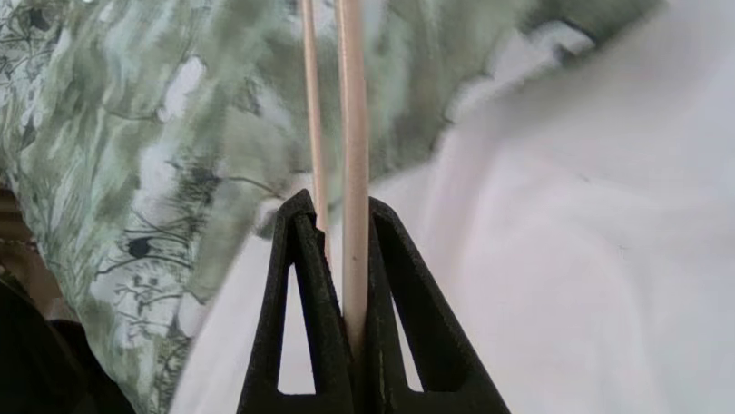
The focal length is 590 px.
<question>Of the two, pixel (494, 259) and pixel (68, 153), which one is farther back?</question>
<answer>Pixel (68, 153).</answer>
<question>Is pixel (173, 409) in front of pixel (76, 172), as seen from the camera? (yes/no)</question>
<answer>Yes.</answer>
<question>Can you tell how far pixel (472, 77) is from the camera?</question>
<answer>18.5 cm.</answer>
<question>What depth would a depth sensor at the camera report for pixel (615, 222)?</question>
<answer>17.6 cm.</answer>
